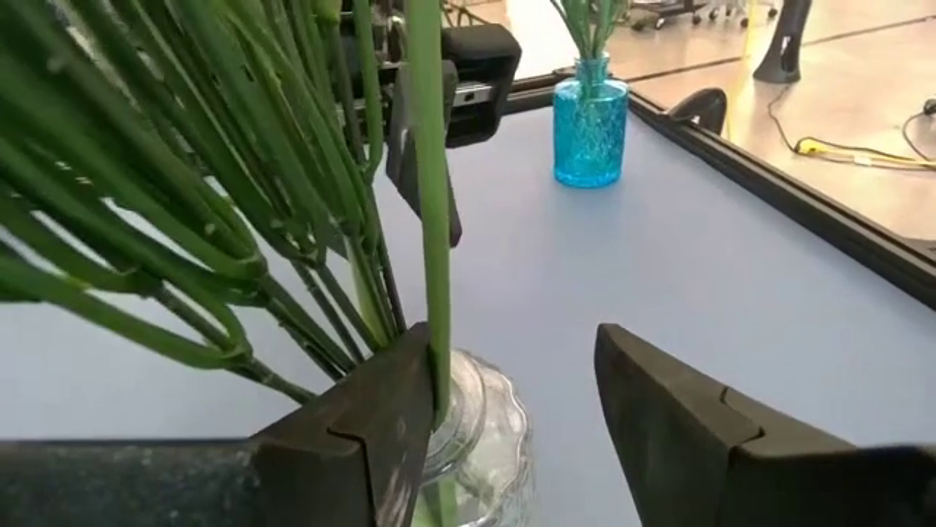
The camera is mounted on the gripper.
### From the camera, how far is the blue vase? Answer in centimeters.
Its depth is about 39.0 centimeters.

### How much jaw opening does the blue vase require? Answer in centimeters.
About 6.1 centimeters, judging by the image.

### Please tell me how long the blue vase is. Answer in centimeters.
Estimated 10.7 centimeters.

